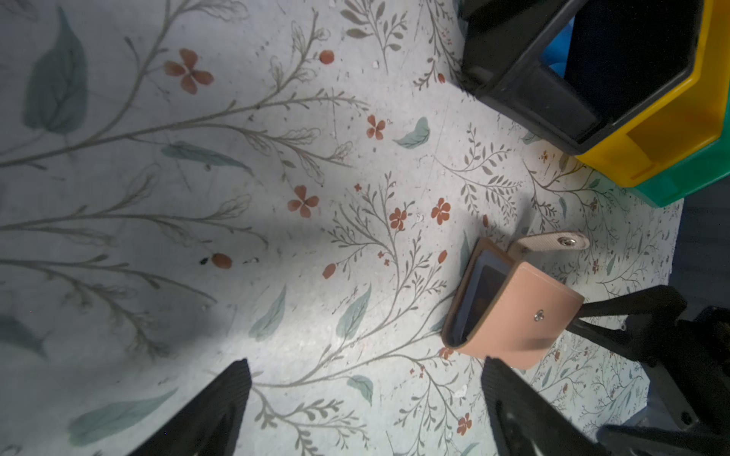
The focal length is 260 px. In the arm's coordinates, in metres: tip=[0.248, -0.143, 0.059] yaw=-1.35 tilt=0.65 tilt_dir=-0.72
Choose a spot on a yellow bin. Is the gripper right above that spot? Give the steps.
Yellow bin: at (657, 151)
Going straight down, the gripper lands at: (320, 324)
Error right in the picture: about 0.301 m
Error up in the picture: about 0.098 m
Picture right, in the arm's axes = (cos(yaw), sin(yaw)) = (cos(-1.35), sin(-1.35)) = (0.219, -0.976)
Picture up, in the arm's axes = (-sin(yaw), cos(yaw)) = (0.976, 0.219)
Move = error right * picture right + error up * picture up = 0.301 * (0.219, -0.976) + 0.098 * (0.976, 0.219) = (0.162, -0.272) m
New position = tip + move = (0.248, -0.143) + (0.162, -0.272) = (0.410, -0.415) m
Distance to move = sqrt(0.162^2 + (-0.272)^2) = 0.317 m
Lined up (within 0.02 m)? 0.317 >= 0.02, so no
